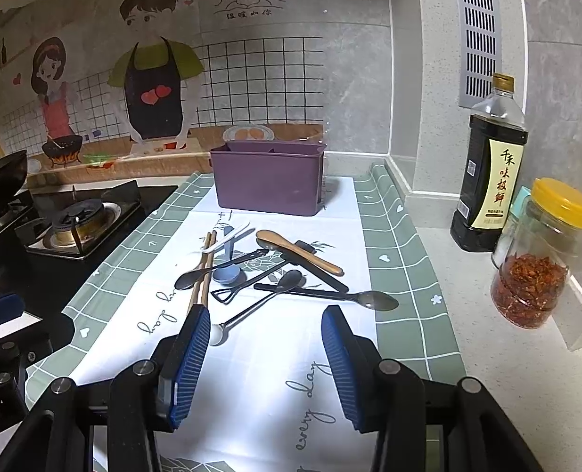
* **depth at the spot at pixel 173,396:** 6.6 centimetres
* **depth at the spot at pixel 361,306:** 31.2 centimetres
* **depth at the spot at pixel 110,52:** 51.6 centimetres
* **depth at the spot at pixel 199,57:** 52.8 centimetres
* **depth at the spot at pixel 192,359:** 8.6 centimetres
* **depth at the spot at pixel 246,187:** 48.2 centimetres
